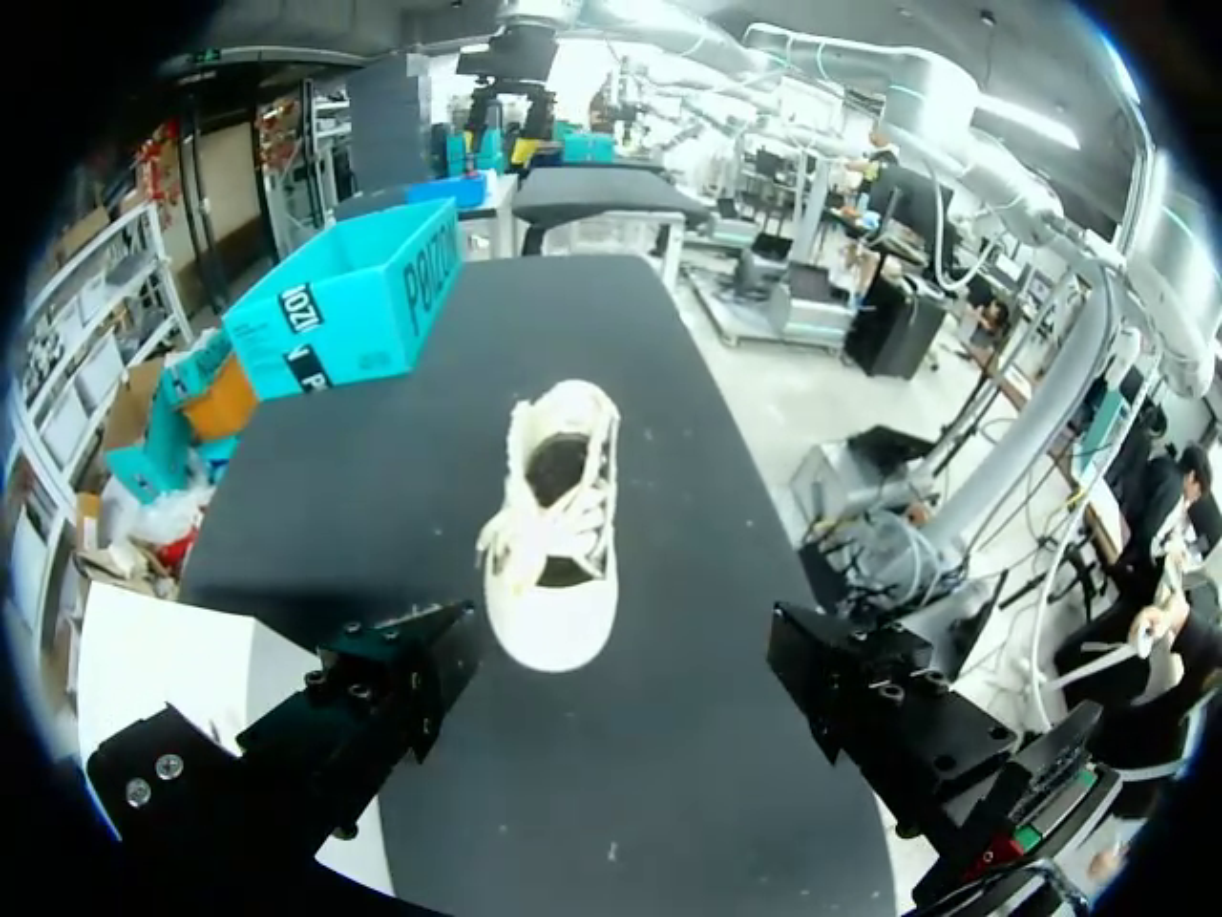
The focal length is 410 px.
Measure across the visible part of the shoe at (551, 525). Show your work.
Actual span ≈ 8.9 cm
Endpoints: (484, 525), (614, 526)
Span in pixels = √((614 - 484)² + (526 - 525)²) = 130 px
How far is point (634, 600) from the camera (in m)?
0.31
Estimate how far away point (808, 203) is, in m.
1.65
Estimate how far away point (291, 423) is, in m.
0.40
